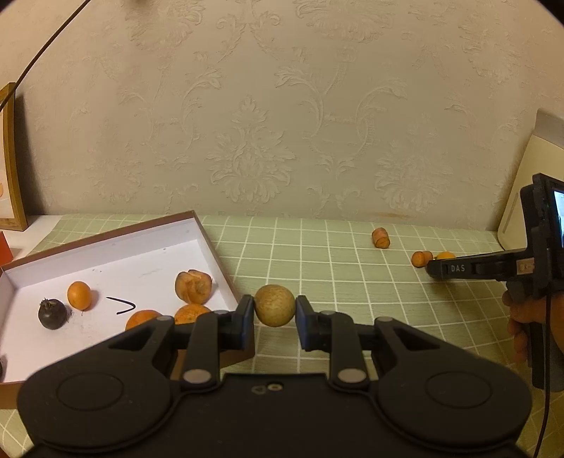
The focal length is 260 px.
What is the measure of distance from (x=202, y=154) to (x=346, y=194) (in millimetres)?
240

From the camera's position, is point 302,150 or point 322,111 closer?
point 322,111

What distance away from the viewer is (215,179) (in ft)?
1.358

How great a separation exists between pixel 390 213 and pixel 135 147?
455mm

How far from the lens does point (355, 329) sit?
87 mm

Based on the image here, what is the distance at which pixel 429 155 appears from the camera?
0.362m

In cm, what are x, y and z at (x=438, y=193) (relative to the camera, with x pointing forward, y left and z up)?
(39.4, -28.4, 8.1)

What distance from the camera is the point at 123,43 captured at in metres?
0.284

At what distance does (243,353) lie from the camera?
0.201m

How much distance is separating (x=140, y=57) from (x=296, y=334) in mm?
451

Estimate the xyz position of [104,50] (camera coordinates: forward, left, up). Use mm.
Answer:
(286, 294, 323)

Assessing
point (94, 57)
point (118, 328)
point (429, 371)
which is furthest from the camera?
point (94, 57)

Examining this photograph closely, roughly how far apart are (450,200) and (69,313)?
1.974ft

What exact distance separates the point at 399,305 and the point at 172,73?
1.452 feet

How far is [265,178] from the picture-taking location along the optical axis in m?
0.409

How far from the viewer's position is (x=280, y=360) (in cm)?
20.8

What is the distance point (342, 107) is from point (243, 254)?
0.252 meters

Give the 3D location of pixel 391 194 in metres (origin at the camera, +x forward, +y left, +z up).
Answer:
(0.405, -0.192, 0.075)

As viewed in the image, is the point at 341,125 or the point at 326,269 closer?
the point at 326,269

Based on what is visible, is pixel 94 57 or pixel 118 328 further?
pixel 94 57

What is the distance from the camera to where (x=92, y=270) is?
29.5 cm

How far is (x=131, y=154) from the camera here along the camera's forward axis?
1.288 ft

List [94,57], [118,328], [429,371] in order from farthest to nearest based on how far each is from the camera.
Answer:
[94,57], [118,328], [429,371]
